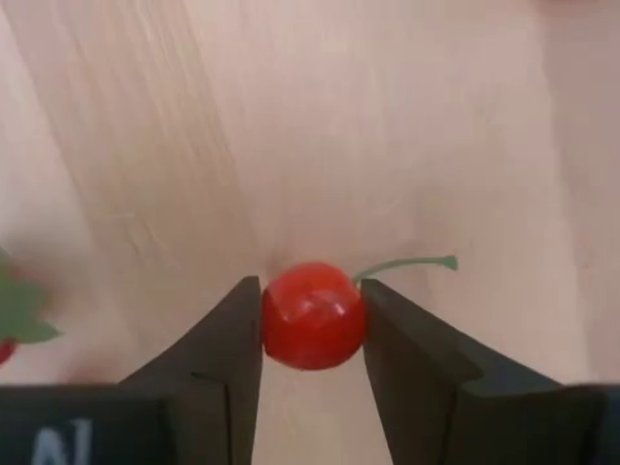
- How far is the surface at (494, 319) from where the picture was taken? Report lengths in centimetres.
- 14.1 cm
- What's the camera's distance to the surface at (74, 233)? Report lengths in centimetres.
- 12.3 cm
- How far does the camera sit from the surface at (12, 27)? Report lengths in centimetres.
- 11.1 cm
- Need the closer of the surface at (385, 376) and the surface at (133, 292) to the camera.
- the surface at (385, 376)
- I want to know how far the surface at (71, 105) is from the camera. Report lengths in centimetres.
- 11.7 cm
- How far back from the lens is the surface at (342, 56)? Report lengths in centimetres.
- 12.2 cm
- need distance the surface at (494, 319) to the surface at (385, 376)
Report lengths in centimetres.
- 7.0 cm
